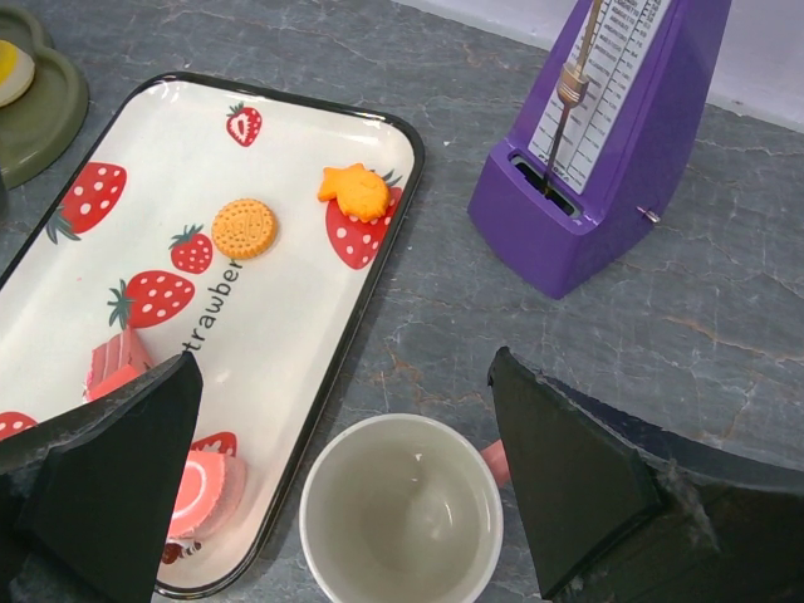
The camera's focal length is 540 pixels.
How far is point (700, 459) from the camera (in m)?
0.077
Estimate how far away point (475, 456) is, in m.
0.224
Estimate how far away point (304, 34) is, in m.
0.491
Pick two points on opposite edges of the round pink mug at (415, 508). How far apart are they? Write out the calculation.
Real size ≈ 8.1 cm
Edge pixels: (300, 508), (501, 508)
Size in pixels = 501 - 300 = 201 px
